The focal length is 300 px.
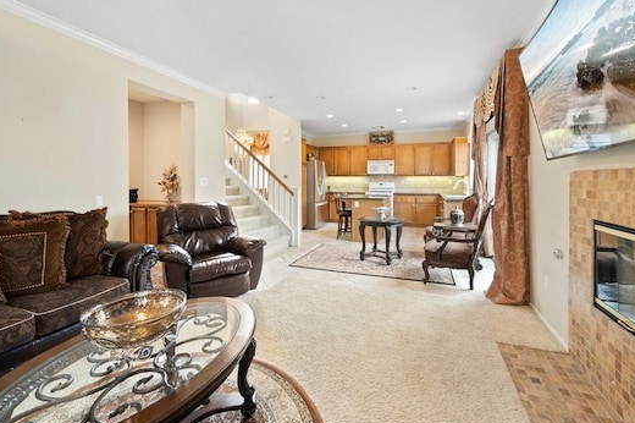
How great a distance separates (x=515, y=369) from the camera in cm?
197

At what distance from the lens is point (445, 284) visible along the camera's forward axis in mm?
3662

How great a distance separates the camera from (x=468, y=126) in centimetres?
669

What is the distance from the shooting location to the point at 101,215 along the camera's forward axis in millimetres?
2688

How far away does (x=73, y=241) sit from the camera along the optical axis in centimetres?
249

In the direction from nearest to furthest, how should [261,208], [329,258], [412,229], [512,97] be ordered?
[512,97] < [329,258] < [261,208] < [412,229]

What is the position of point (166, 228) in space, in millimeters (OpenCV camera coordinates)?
(-1638, 170, 3324)

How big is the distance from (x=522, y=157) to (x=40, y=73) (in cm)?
461

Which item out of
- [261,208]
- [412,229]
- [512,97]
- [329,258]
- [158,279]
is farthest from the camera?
[412,229]

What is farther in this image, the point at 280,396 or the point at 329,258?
the point at 329,258

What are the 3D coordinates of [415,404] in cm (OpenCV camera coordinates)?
(55, 107, 169)

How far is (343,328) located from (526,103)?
8.89 feet

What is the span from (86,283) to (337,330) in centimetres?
197

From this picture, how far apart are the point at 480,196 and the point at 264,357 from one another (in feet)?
13.4

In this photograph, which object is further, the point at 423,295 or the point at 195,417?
the point at 423,295

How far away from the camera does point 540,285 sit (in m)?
2.68

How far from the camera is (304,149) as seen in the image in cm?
785

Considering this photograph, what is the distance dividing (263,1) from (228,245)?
2500 mm

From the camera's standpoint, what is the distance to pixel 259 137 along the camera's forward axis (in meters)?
9.07

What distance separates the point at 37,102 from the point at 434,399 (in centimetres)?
398

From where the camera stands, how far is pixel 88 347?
4.89 ft

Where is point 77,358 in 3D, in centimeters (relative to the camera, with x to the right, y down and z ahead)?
(-107, 66, 140)

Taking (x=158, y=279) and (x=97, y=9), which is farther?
(x=158, y=279)
